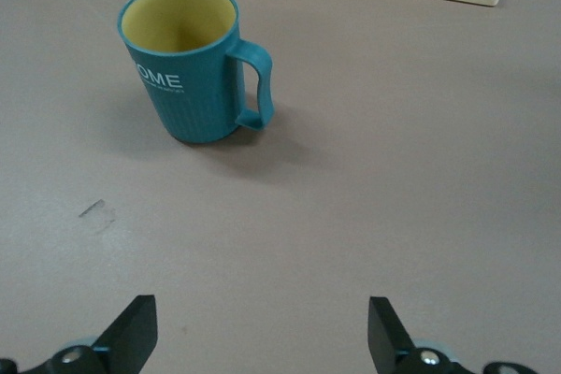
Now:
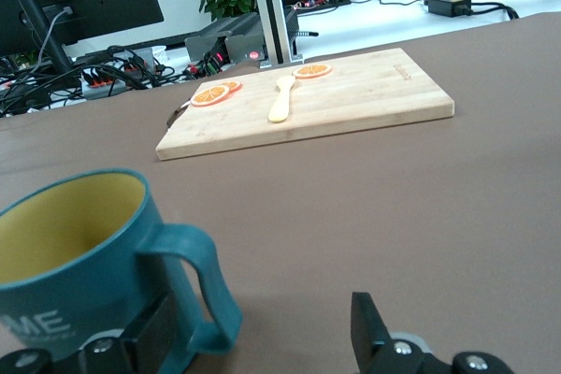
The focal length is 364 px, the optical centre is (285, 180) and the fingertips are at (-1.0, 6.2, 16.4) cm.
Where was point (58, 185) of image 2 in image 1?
out of view
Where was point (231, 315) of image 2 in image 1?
[268, 110]
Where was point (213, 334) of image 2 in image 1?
[253, 118]
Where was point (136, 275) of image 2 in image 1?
[222, 68]
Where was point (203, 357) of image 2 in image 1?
[243, 128]
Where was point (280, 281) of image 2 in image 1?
[302, 99]
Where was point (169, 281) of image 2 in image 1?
[236, 77]
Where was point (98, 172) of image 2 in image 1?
out of view
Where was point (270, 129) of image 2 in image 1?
out of view
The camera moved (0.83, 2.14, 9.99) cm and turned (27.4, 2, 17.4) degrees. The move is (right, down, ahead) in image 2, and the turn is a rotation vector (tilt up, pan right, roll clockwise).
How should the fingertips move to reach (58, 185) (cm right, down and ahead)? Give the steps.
In image 1: out of view, so can't triangulate
Estimated depth ≈ 19.3 cm
Right of the camera ≈ -12.2 cm
Down from the camera ≈ 0.3 cm
From the fingertips = (right, down, depth) - fingertips = (-12.2, 0.3, 19.3) - (-1.0, 6.2, 16.4) = (-11.2, -5.9, 2.9) cm
Would the fingertips close on that exact spot? no
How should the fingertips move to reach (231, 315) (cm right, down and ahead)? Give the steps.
In image 1: (268, 110)
Lens distortion: small
Without the rotation = (268, 110) rotated by (-27.4, -2, -17.4) degrees = (261, 296)
Shift in x = 261 - 231 = 30 px
Pixels from centre = 261 - 285 = -24 px
Depth = (focal length * move right - pixels from centre * move ahead) / shift = (364 * 0.83 - (-24) * 9.99) / 30 = (302.12 - (-239.76)) / 30 = 541.88 / 30 = 18.1 cm
Right of the camera = (x - centre x) * depth / focal length = (231 - 285) * 18.1 / 364 = -2.7 cm
Down from the camera = (y - centre y) * depth / focal length = (315 - 180) * 18.1 / 364 = 6.7 cm
From the fingertips = (right, down, depth) - fingertips = (-2.7, 6.7, 18.1) - (-1.0, 6.2, 16.4) = (-1.7, 0.5, 1.7) cm
Would the fingertips close on that exact spot? no
